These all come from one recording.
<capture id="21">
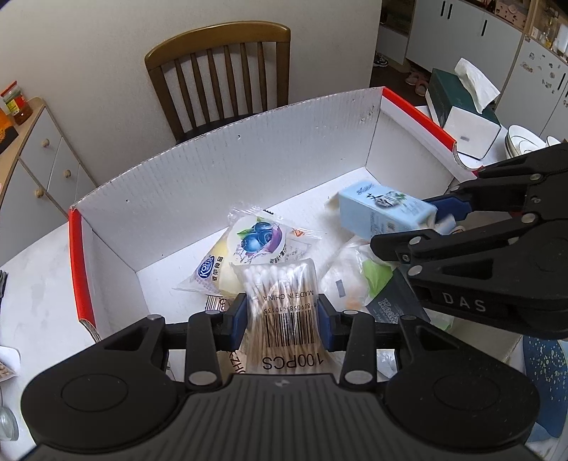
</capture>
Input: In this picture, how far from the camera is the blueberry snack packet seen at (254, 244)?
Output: 182 mm
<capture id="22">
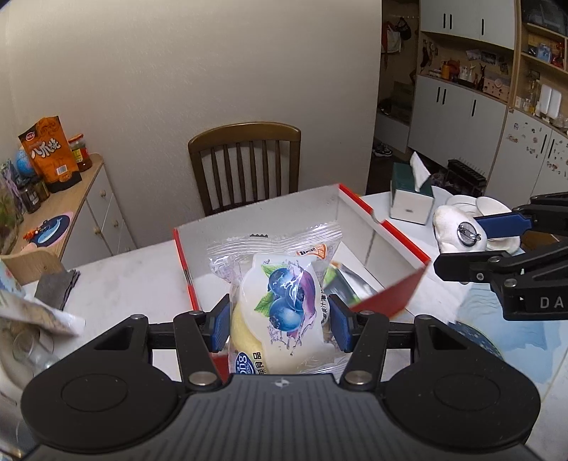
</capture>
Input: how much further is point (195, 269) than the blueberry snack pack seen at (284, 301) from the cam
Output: 289 mm
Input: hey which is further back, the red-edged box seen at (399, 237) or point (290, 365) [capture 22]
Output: The red-edged box seen at (399, 237)
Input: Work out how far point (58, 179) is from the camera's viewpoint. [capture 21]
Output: 550 mm
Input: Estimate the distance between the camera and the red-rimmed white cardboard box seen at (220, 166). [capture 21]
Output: 192 mm
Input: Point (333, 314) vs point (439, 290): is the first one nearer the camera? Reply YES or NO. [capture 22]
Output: YES
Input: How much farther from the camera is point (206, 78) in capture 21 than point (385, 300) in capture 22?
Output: 474 mm
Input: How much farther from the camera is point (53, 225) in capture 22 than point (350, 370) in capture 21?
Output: 439 mm
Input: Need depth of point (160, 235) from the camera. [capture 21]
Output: 212 mm
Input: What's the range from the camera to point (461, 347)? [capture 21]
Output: 64 mm
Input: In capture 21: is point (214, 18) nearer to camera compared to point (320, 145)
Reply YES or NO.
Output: NO
